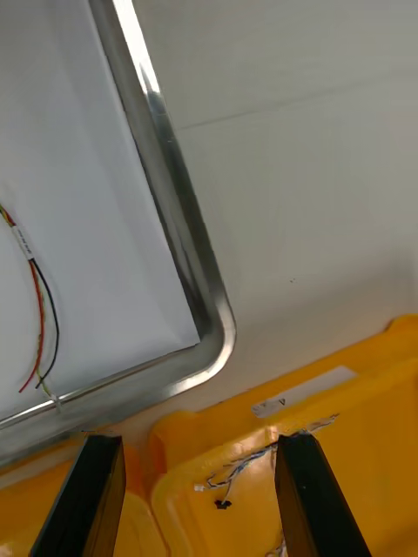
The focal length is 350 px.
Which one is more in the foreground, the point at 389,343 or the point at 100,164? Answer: point at 100,164
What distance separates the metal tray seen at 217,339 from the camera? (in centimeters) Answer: 26
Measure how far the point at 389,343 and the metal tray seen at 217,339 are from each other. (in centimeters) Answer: 17
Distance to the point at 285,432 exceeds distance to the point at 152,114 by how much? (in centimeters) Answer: 4
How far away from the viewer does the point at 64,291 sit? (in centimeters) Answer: 24
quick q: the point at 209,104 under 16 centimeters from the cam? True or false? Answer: False.
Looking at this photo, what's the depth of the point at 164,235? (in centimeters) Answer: 26
